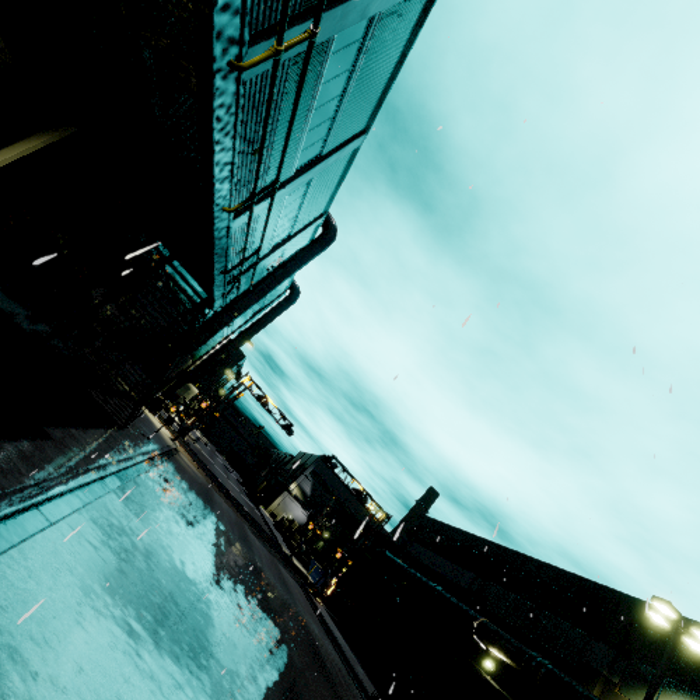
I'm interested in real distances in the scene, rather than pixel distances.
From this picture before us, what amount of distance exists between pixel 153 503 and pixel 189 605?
18.8 ft

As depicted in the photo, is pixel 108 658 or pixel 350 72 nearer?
pixel 108 658

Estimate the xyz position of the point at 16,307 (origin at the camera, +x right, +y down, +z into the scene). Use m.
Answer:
(-8.15, -1.13, 11.34)

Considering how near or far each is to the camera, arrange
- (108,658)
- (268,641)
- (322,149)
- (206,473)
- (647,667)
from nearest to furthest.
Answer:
(108,658) < (268,641) < (322,149) < (647,667) < (206,473)

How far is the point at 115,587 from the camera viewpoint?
8.72 metres

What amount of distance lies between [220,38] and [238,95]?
84 cm

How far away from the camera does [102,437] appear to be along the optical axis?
1585 cm

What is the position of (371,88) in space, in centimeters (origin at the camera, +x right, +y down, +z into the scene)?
(79, -940, 1520)

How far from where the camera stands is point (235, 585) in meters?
17.6

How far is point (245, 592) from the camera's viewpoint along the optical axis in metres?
18.2

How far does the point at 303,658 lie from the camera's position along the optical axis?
59.0ft

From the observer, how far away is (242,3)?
3.51m

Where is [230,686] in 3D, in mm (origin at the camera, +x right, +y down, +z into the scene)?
(-2374, 6694, 9828)

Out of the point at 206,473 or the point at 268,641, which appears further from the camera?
the point at 206,473

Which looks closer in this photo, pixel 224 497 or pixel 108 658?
pixel 108 658

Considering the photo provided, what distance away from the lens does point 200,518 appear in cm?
2233

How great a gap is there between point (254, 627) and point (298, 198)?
1673 centimetres

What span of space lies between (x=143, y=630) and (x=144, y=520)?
5909 millimetres

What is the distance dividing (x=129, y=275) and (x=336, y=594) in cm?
3597

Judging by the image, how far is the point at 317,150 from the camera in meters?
17.0

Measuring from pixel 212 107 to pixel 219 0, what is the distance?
1.17 meters

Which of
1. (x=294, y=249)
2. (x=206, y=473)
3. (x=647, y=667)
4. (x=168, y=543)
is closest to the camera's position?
(x=168, y=543)

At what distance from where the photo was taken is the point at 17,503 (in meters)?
7.13
